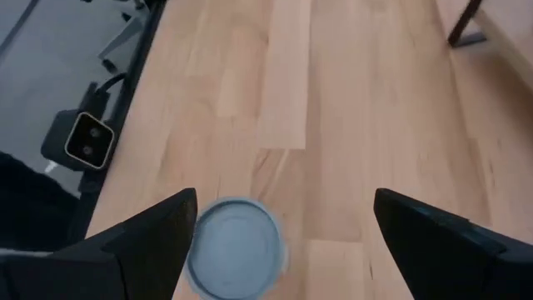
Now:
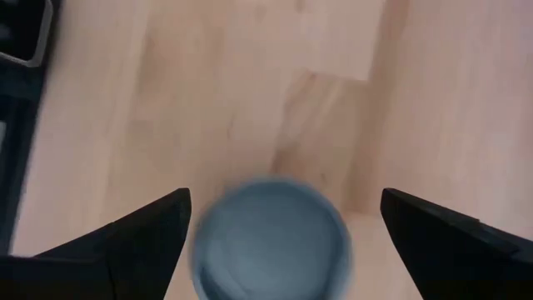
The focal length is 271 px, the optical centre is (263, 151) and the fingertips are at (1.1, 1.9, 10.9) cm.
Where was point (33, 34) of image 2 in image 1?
[104, 152]
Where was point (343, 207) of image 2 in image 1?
[301, 235]
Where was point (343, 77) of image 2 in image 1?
[288, 149]
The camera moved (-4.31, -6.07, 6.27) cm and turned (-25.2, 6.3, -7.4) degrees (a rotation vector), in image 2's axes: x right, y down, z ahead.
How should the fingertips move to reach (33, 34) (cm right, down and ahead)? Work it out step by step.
Match in image 1: (104, 152)
Lens distortion: small
Corrected for the turn = (104, 152) rotated by (25.2, -6.3, 7.4) degrees = (46, -9)
Parallax in y = -9 − 34 = -43 px
Pixels from centre = -9 − 151 = -160 px
Depth = (focal length × move down − pixels from centre × move ahead) / parallax = (271 × (-6.07) − (-160) × 6.27) / (-43) = (-1644.97 − (-1003.2)) / (-43) = -641.77 / (-43) = 14.9 cm
Right of the camera ≈ -12.8 cm
Down from the camera ≈ -6.5 cm
From the fingertips = (right, down, depth) − fingertips = (-12.8, -6.5, 14.9) − (1.1, 1.9, 10.9) = (-13.9, -8.4, 4.0) cm
Would closing now pinch that exact spot? no
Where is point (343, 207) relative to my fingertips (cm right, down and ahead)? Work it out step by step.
Match in image 1: (301, 235)
Lens distortion: small
Corrected for the turn = (301, 235) rotated by (25.2, -6.3, 7.4) degrees = (267, 115)
Parallax in y = 115 − 207 = -92 px
Pixels from centre = 115 − 151 = -36 px
Depth = (focal length × move down − pixels from centre × move ahead) / parallax = (271 × (-6.07) − (-36) × 6.27) / (-92) = (-1644.97 − (-225.72)) / (-92) = -1419.25 / (-92) = 15.4 cm
Right of the camera = (x − centre x) × depth / focal length = (343 − 263) × 15.4 / 271 = 4.5 cm
Down from the camera = (y − centre y) × depth / focal length = (207 − 151) × 15.4 / 271 = 3.2 cm
From the fingertips = (right, down, depth) − fingertips = (4.5, 3.2, 15.4) − (1.1, 1.9, 10.9) = (3.4, 1.3, 4.5) cm
Would closing now pinch that exact spot? no
